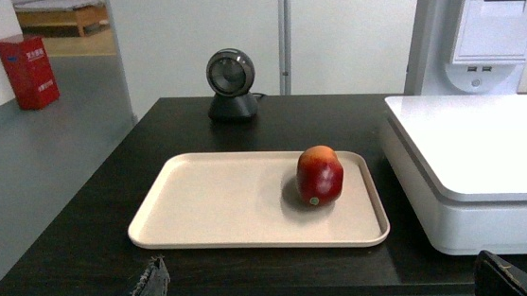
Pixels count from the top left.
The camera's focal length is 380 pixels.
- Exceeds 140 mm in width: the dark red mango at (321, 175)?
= no
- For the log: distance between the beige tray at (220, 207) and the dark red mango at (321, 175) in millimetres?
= 139
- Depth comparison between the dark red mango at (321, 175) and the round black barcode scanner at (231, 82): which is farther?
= round black barcode scanner
